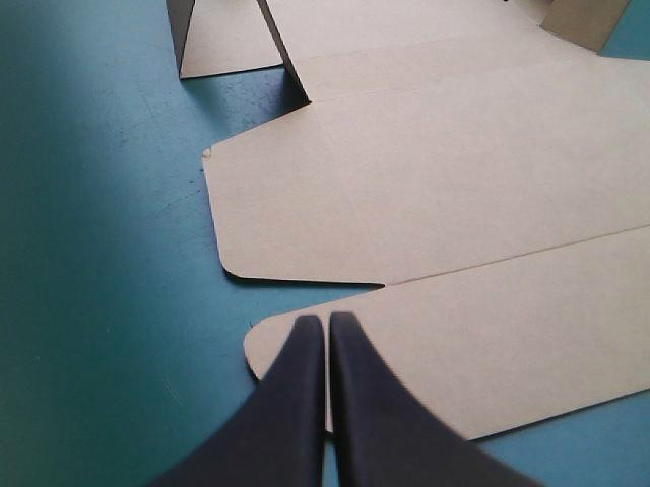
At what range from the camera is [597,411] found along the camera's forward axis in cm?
26.9

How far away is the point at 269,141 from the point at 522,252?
8.47 inches

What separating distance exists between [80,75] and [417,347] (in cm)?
41.0

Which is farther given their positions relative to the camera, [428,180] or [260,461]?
[428,180]

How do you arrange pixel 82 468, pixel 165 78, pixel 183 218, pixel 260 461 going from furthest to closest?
pixel 165 78, pixel 183 218, pixel 82 468, pixel 260 461

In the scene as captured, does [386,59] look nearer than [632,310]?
No

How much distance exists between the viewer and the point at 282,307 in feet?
1.024

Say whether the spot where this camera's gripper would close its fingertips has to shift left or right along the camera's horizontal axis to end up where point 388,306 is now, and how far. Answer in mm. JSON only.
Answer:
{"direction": "right", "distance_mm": 40}

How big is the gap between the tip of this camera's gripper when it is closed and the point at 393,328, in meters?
0.190

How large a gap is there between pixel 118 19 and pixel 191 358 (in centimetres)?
43.7

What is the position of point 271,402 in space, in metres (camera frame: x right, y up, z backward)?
(-0.008, -0.029, -0.080)

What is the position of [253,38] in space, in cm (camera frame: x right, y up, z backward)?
(-7.3, 19.4, -54.1)

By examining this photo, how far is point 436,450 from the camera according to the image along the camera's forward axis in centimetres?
6.5

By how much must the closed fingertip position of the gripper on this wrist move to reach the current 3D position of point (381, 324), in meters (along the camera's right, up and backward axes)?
(0.035, -0.033, -0.184)

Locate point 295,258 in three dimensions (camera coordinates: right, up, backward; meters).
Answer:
(-0.018, -0.027, -0.338)

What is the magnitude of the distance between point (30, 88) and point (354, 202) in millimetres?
332

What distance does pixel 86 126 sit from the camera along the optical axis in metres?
0.437

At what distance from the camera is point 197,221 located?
1.187 feet

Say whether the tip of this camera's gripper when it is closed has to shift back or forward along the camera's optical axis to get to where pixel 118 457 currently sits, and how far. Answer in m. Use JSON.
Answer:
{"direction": "forward", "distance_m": 0.133}

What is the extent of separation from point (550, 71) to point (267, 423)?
1.672 ft

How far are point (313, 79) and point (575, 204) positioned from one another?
256mm

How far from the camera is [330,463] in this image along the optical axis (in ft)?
0.811

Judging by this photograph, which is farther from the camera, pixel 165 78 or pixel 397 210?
pixel 165 78

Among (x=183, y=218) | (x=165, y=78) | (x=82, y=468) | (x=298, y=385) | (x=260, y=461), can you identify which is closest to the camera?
(x=260, y=461)

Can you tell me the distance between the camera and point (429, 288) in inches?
12.66

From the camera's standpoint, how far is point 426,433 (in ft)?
0.229

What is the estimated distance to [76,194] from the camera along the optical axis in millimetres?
381
